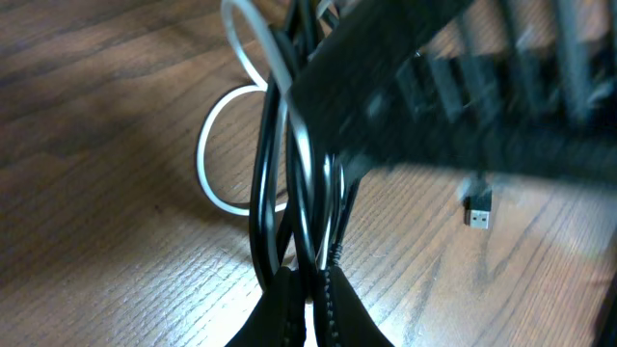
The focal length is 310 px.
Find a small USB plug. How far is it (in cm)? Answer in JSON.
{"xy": [478, 206], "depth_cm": 23.7}
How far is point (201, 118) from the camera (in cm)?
15.6
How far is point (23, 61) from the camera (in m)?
0.13
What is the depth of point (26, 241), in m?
0.12
